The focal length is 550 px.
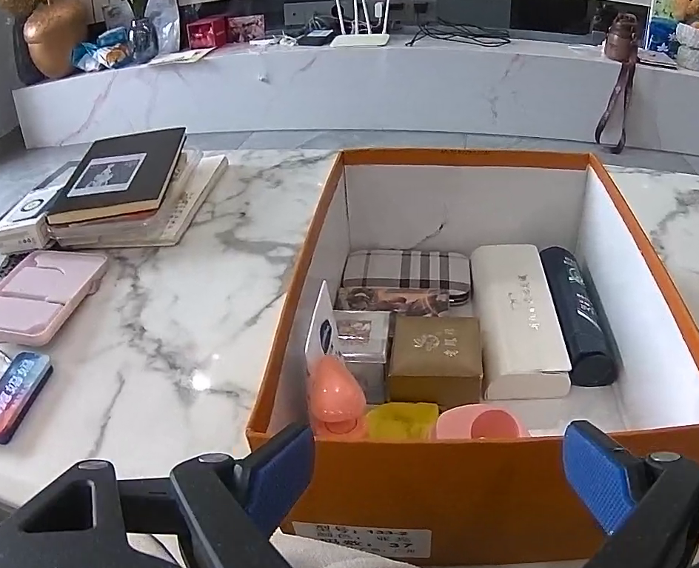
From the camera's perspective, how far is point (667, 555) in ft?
0.20

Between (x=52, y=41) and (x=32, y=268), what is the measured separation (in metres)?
1.93

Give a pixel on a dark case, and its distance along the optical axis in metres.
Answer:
[581, 318], 0.364 metres

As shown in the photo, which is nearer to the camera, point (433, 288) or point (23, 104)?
point (433, 288)

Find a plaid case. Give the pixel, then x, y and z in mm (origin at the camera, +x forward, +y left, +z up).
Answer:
[407, 269], at (450, -47, 12)

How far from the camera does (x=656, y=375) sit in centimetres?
27.8

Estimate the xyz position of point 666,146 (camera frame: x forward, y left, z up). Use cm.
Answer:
(164.4, -107.7, 49.2)

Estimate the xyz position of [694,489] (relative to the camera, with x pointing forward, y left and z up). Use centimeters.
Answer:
(7.4, -5.6, -3.5)

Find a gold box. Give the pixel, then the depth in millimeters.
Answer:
(437, 358), 334 millimeters

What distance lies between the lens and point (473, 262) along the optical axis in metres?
0.46

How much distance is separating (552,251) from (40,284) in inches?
19.01

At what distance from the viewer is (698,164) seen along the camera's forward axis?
157.2cm

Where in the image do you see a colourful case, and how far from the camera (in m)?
[12, 395], 0.380 m

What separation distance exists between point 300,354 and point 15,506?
0.811 feet

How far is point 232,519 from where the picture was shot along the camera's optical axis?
7.8 centimetres

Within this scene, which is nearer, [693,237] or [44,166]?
[693,237]

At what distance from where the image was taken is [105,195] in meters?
0.57

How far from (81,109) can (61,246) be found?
1856 millimetres

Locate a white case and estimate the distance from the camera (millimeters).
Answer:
(522, 318), 380 millimeters

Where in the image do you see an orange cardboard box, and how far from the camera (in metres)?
[496, 495], 0.219 metres

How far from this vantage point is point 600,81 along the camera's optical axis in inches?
62.50

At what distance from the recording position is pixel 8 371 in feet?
1.32

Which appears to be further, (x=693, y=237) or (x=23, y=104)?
(x=23, y=104)
